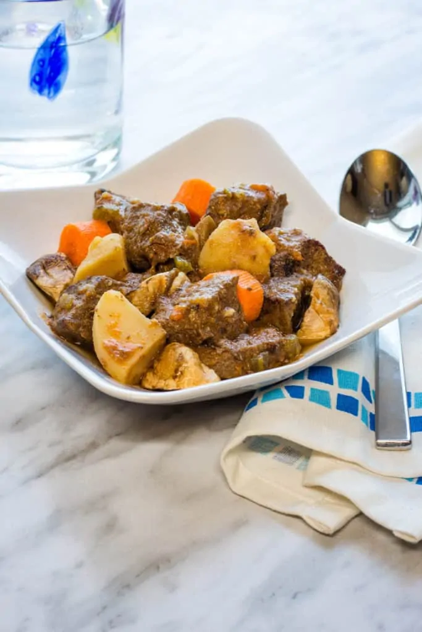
gripper opening for the potato chunk located at [124, 337] ... 0.032 m
length (the chunk of stewed beef located at [251, 352]) ... 0.046 m
range to the carrot slice located at [246, 292] ... 0.648 m
